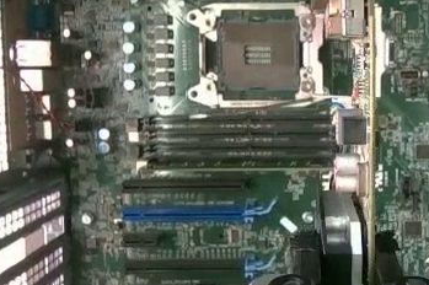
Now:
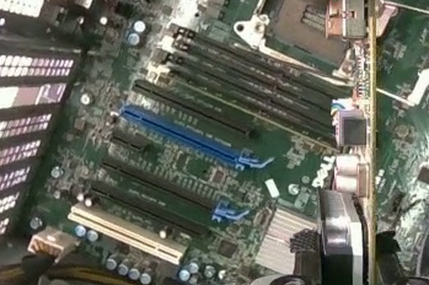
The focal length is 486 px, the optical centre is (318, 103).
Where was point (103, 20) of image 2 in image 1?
[69, 142]
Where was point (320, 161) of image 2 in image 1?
[320, 181]
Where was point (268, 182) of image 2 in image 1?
[282, 220]
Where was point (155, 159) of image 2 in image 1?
[172, 244]
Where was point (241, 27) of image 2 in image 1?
[195, 93]
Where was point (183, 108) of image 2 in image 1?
[177, 189]
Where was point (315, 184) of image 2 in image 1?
hidden
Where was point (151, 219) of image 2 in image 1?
out of view
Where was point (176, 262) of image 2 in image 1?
out of view
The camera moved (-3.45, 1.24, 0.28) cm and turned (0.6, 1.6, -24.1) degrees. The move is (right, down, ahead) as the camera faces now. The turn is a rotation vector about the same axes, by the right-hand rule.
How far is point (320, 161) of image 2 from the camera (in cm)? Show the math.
Match in image 1: (320, 181)
Lens distortion: small
With the camera's turn undone = (320, 181) rotated by (-0.6, -1.6, 24.1) degrees = (274, 177)
Shift in x = 274 − 320 = -46 px
Pixels from centre = 274 − 318 = -44 px
Depth = (focal length × move right − pixels from centre × move ahead) / shift = (486 × (-3.45) − (-44) × 0.28) / (-46) = (-1676.7 − (-12.32)) / (-46) = -1664.38 / (-46) = 36.2 cm
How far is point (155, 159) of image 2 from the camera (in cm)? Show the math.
Match in image 1: (172, 244)
Lens distortion: small
With the camera's turn undone = (172, 244) rotated by (-0.6, -1.6, 24.1) degrees = (110, 175)
Shift in x = 110 − 155 = -45 px
Pixels from centre = 110 − 318 = -208 px
Depth = (focal length × move right − pixels from centre × move ahead) / shift = (486 × (-3.45) − (-208) × 0.28) / (-45) = (-1676.7 − (-58.24)) / (-45) = -1618.46 / (-45) = 36.0 cm
